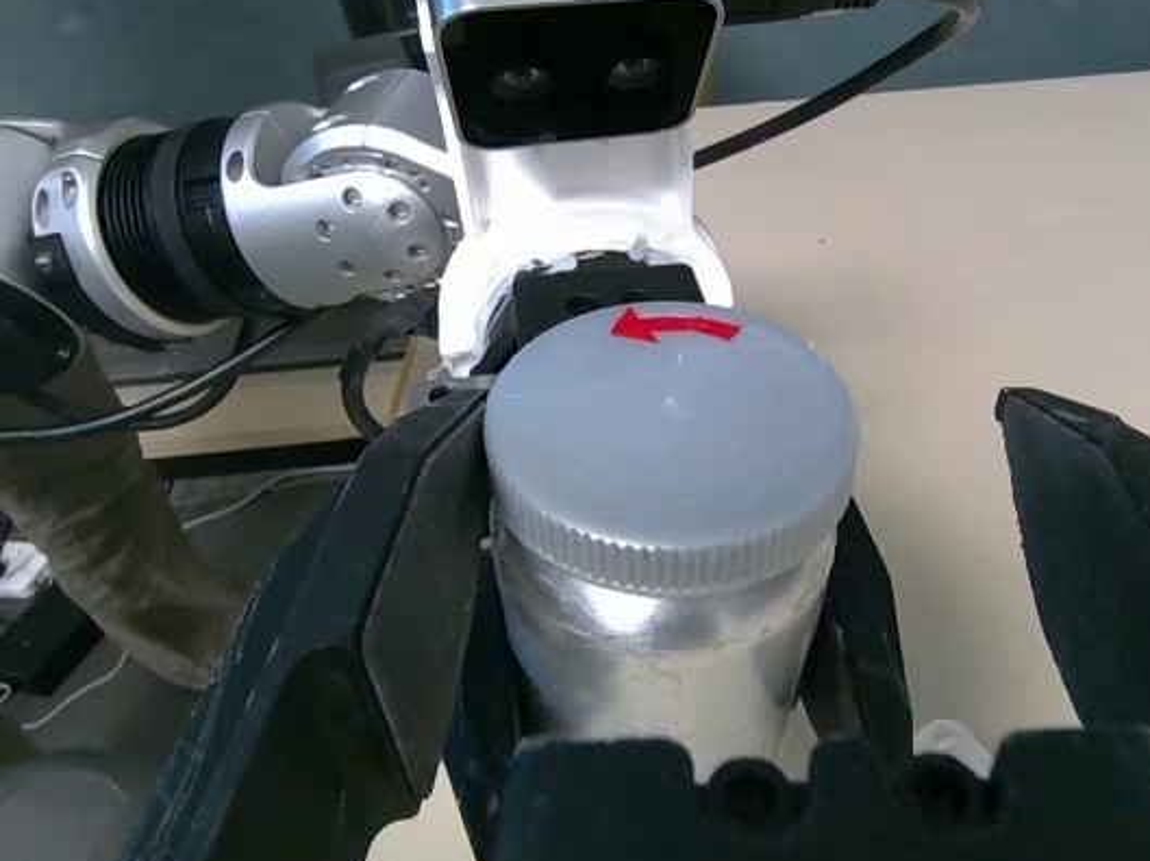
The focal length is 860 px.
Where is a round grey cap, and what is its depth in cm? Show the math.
Position in the image: (675, 442)
Endpoints: (488, 446), (855, 446)
Size in the image = 855 - 488 = 367 px
Actual size ≈ 4.8 cm
Depth = focal length × actual size / size in the image = 860 × 4.8 / 367 = 11.2 cm
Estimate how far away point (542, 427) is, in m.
0.114
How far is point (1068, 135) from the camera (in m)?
0.601
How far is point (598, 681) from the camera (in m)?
0.117
